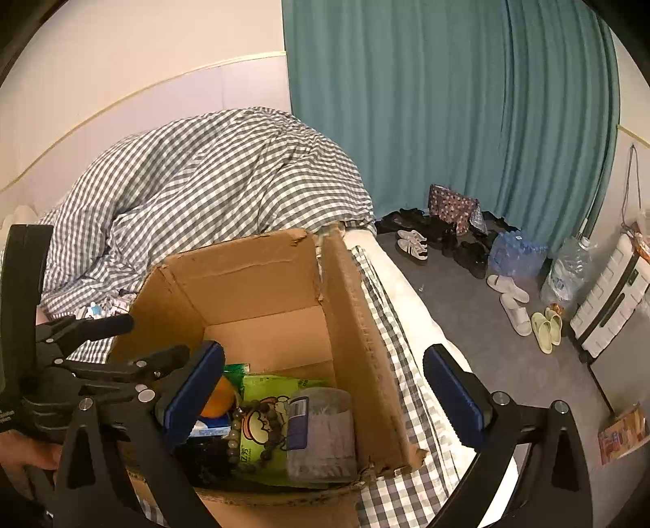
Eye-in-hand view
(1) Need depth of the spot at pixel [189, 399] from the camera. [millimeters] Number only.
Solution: 73
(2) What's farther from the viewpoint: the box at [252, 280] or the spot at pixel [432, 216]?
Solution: spot at pixel [432, 216]
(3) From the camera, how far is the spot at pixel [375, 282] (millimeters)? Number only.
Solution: 423
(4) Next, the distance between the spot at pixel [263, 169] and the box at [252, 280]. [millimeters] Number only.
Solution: 247
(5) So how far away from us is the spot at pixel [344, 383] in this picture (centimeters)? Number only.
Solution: 25
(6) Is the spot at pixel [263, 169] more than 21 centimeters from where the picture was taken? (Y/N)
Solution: Y.
